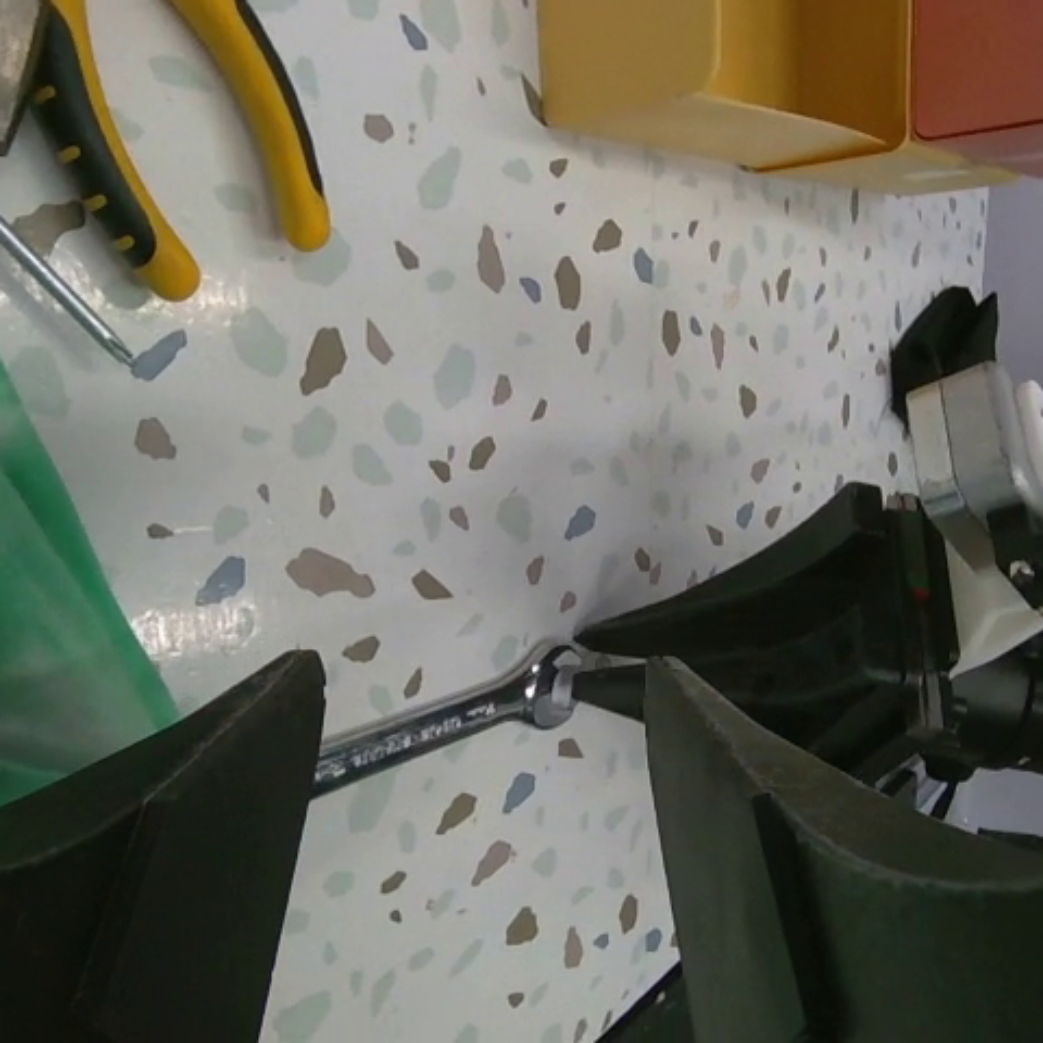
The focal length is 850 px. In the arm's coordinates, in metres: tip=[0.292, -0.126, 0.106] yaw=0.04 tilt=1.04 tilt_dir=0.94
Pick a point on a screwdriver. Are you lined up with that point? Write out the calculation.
Screwdriver: at (27, 261)
Where the gripper would land, going straight down: (208, 596)
Offset right in the image ≈ -0.042 m
Offset up in the image ≈ 0.075 m
Image right, in the arm's axes = (cos(yaw), sin(yaw)) = (cos(0.04), sin(0.04)) = (0.999, 0.040)
Image up, in the arm's axes = (-sin(yaw), cos(yaw)) = (-0.040, 0.999)
Move = offset right × image right + offset up × image up = -0.042 × (0.999, 0.040) + 0.075 × (-0.040, 0.999) = (-0.045, 0.073) m
Target = tip + move = (0.292, -0.126) + (-0.045, 0.073) = (0.247, -0.053) m
Distance to move = √((-0.045)² + 0.073²) = 0.086 m
Lined up (within 0.02 m)? 0.086 ≥ 0.02, so no
